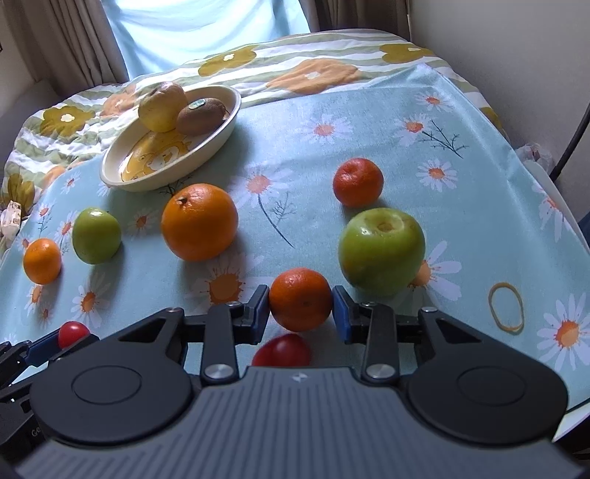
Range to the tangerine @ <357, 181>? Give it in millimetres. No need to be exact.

193

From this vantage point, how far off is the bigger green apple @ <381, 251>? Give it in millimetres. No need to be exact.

139

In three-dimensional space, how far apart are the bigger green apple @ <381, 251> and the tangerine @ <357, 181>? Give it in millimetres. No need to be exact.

70

